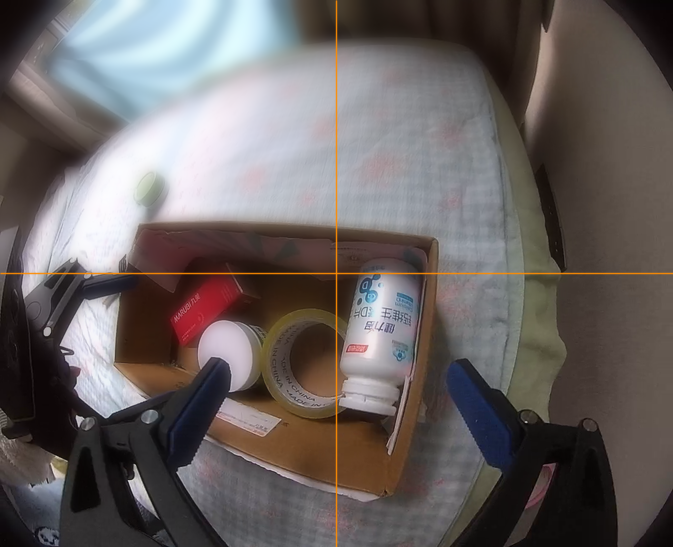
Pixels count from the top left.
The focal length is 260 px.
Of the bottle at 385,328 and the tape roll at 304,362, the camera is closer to the bottle.
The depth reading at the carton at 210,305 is 24.5 centimeters.
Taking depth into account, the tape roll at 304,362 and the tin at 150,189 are 40.0 centimeters apart.
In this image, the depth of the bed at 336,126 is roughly 30.2 centimeters.
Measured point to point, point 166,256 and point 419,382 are 30.8 centimeters apart.
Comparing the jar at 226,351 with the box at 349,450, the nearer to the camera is the box.
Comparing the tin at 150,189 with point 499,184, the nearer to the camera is point 499,184.
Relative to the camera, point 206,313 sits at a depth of 24.4 centimeters.
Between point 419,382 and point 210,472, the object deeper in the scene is point 210,472.
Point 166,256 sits 27.1 centimeters from the camera.
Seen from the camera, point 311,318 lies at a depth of 21.5 centimeters.
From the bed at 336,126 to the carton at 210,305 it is 27.6 centimeters.
